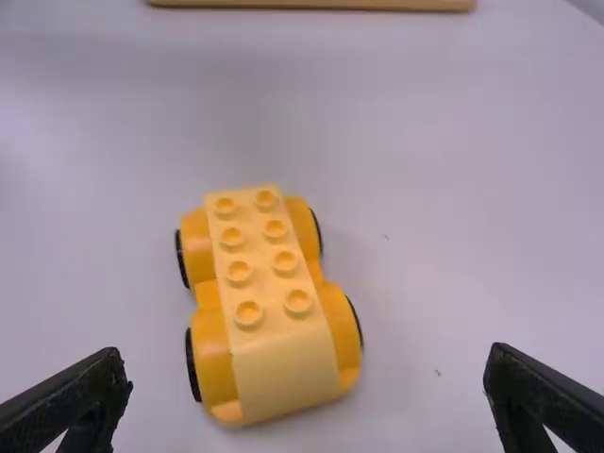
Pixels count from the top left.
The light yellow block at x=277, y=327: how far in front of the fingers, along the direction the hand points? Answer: About 2.4 centimetres.
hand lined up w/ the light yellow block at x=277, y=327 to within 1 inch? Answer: Yep.
